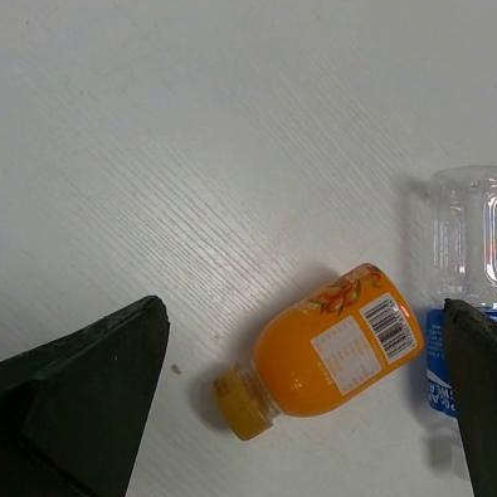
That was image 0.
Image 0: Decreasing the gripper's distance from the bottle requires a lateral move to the right.
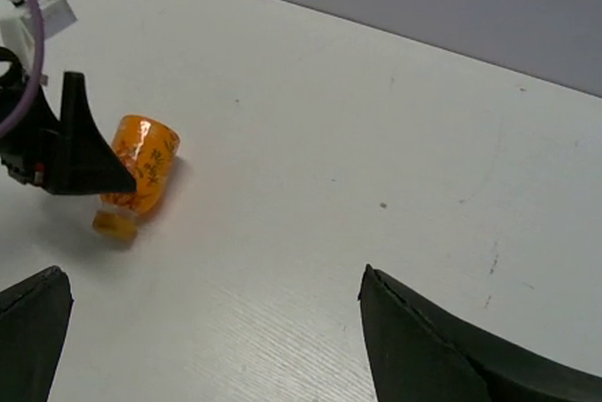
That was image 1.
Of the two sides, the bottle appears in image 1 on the left.
